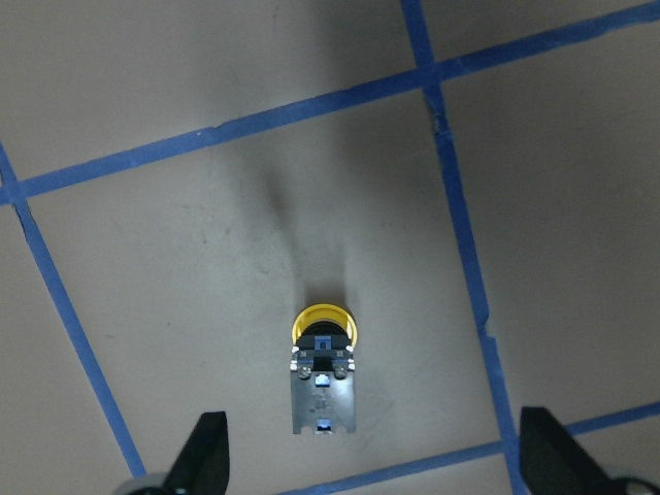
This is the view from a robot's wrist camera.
How far back from the lens is the spot at [440, 17]? No need to be exact. 241 mm.
How far back from the lens is the spot at [472, 80]? No need to be exact. 248 mm.
How far back from the lens is the spot at [285, 332]? No need to be exact. 282 mm.
How far back from the lens is the spot at [167, 403]? No need to be exact. 294 mm.
How far back from the lens is the spot at [186, 204]? No need to be exact. 265 mm.
How far back from the lens is the spot at [627, 291]? No need to be exact. 274 mm.
Tell me the distance from the viewpoint to the spot at [428, 231]. No need to be exact. 267 mm.
